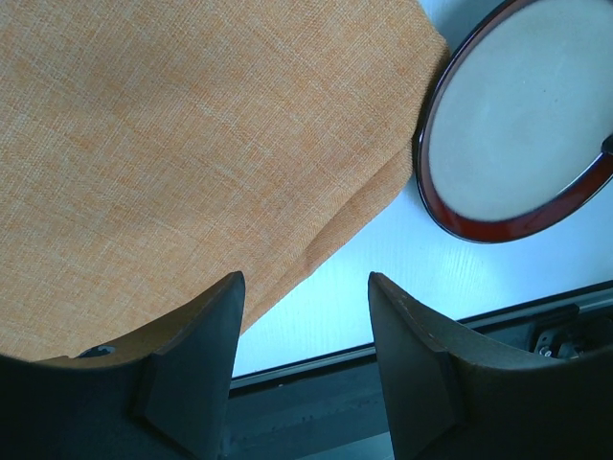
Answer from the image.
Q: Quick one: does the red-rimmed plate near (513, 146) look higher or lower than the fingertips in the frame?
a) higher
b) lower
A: a) higher
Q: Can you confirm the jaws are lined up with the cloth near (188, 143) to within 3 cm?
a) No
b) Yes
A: a) No
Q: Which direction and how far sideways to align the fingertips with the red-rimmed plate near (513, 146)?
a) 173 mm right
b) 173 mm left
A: a) 173 mm right
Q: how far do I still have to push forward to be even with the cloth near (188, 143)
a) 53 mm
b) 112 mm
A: b) 112 mm
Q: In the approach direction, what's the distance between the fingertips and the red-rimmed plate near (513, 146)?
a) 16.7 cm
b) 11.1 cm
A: a) 16.7 cm
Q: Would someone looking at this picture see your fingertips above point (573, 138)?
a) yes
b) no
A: b) no
